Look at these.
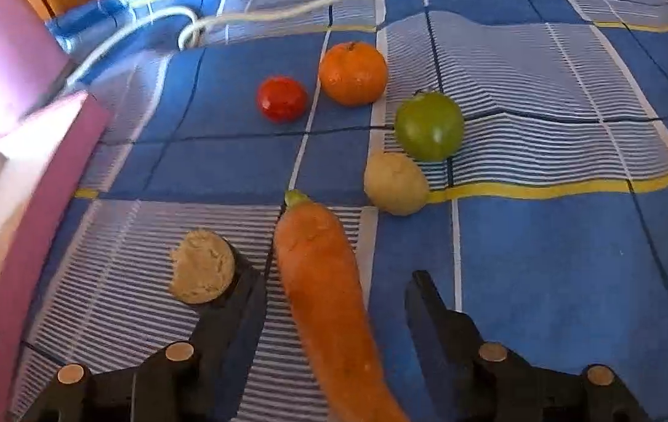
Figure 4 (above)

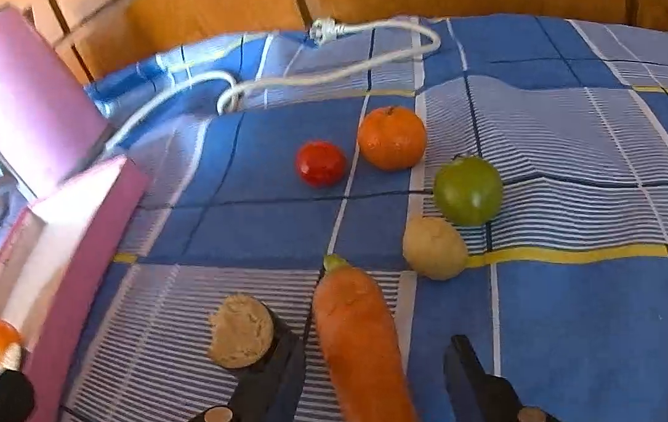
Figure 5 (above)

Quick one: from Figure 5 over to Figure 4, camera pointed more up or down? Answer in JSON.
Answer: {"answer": "down"}
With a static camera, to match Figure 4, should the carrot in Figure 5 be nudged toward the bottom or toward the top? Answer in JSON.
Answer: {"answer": "toward the top"}
